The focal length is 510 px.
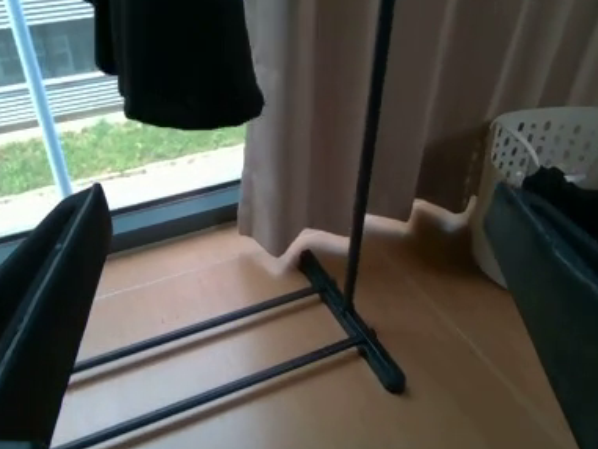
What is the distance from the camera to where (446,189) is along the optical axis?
1.351 m

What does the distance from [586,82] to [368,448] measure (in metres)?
1.158

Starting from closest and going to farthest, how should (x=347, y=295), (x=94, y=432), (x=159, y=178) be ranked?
(x=94, y=432), (x=347, y=295), (x=159, y=178)

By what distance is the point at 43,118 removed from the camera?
42.25 inches

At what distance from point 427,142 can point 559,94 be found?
0.411 metres

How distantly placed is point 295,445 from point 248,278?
41.5 centimetres

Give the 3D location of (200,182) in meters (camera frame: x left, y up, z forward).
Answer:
(0.254, 0.107, 1.294)

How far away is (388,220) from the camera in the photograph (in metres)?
1.410

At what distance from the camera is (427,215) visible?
56.75 inches

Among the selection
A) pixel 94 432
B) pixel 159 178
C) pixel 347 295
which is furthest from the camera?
pixel 159 178

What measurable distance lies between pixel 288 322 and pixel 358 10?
63.5 cm

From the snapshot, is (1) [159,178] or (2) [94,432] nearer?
(2) [94,432]

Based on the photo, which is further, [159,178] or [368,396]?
[159,178]

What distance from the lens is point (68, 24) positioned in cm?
101.9

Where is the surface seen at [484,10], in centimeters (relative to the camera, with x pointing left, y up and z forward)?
(-38.9, 45.4, 110.9)

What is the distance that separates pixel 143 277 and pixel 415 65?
76.4 cm

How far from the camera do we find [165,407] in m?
0.906

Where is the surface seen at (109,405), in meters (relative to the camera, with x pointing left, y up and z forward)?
(0.343, -0.326, 0.901)

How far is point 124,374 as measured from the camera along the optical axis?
96.0 cm

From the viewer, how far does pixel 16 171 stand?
1.108 m

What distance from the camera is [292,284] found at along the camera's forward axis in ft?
3.851

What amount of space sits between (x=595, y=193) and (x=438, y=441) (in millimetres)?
516

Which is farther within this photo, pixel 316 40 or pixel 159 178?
pixel 159 178
